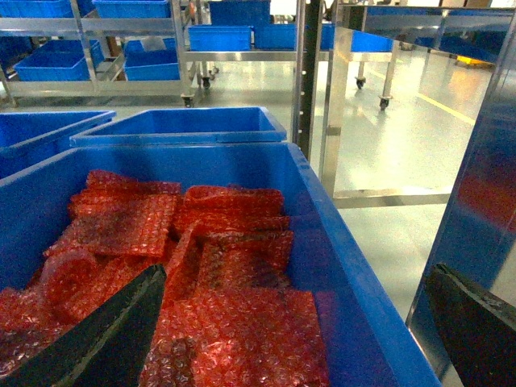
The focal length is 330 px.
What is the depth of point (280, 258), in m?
0.43
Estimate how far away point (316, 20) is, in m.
0.68
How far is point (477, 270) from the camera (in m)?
0.18
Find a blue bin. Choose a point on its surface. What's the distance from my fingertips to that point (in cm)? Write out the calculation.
Where the fingertips would meet: at (293, 273), depth ≈ 10.1 cm
Blue bin: at (221, 124), depth ≈ 95.9 cm
Ahead = object depth − fingertip depth = 95.9 − 10.1 = 85.8 cm
Right of the fingertips ≈ -13.6 cm
Down from the fingertips ≈ -24.7 cm
Total distance = √(ahead² + right² + down²) = √(85.8² + (-13.6)² + (-24.7)²) = 90.3 cm
